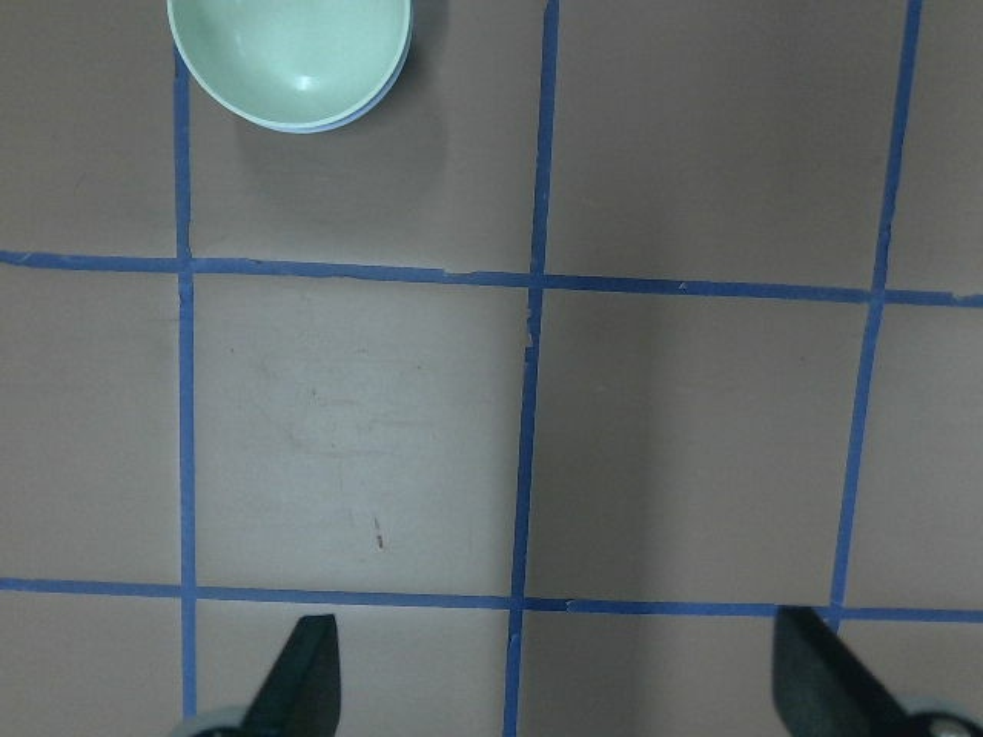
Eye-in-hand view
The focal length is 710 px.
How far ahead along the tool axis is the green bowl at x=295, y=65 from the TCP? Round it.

33 cm

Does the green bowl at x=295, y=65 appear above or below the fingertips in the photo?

above

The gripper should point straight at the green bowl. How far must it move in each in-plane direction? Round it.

left: 15 cm / up: 22 cm

